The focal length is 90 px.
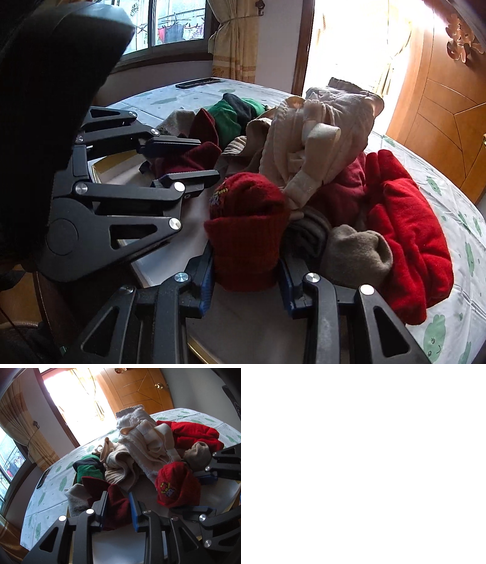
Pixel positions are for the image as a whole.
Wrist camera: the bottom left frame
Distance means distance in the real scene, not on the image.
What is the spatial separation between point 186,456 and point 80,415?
9.003 ft

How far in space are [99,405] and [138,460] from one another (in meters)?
2.846

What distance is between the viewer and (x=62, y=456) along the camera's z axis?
1011 mm

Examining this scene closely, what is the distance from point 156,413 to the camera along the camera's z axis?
52.0 centimetres

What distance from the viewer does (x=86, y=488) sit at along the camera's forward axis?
128mm

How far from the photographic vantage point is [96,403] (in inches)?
83.86

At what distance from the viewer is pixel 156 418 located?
0.446m

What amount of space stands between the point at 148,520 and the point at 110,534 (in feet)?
0.308

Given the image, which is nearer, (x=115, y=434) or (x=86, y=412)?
(x=115, y=434)

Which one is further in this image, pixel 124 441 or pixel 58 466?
pixel 58 466

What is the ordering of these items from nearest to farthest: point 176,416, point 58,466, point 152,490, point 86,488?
point 86,488
point 152,490
point 176,416
point 58,466

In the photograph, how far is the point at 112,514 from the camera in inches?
4.10

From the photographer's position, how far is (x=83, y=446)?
0.541m

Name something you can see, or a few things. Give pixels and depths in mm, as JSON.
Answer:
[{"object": "maroon garment", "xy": [115, 503], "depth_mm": 110}]

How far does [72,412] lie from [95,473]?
103.20 inches

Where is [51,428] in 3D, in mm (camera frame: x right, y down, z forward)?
(-782, -499, 790)

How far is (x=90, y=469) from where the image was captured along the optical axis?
0.582ft

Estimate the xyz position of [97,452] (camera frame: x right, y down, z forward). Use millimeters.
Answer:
(-52, -46, 230)
